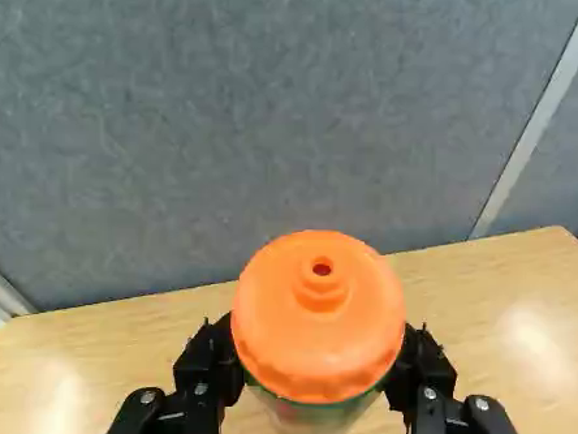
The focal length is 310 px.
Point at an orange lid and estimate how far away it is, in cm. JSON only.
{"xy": [318, 303], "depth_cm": 10.2}
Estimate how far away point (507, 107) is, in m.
0.46
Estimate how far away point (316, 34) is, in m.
0.34
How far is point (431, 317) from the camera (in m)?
0.51
